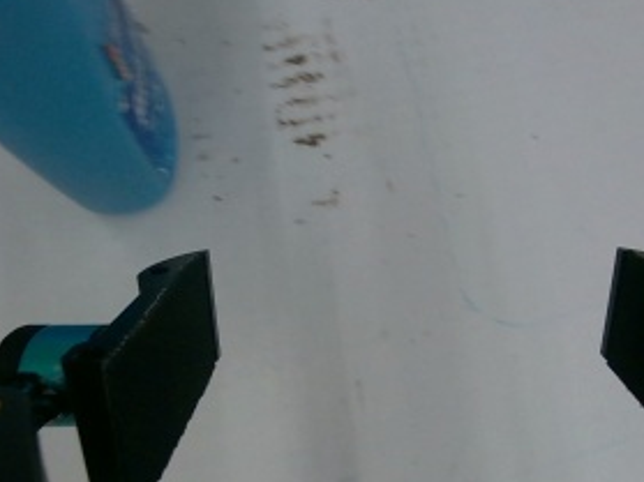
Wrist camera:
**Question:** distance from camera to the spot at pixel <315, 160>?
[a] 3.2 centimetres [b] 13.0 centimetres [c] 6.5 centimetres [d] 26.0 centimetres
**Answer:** d

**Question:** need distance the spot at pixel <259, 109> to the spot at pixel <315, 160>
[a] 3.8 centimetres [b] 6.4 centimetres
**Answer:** a

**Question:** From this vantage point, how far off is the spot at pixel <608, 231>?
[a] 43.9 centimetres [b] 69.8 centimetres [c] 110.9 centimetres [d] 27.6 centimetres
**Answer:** d

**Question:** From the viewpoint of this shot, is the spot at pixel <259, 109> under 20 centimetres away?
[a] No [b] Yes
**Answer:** a

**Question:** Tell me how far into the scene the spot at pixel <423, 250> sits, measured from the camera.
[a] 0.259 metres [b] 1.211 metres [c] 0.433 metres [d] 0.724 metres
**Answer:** a

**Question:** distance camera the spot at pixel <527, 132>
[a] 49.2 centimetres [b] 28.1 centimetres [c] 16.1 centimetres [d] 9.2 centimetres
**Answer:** b

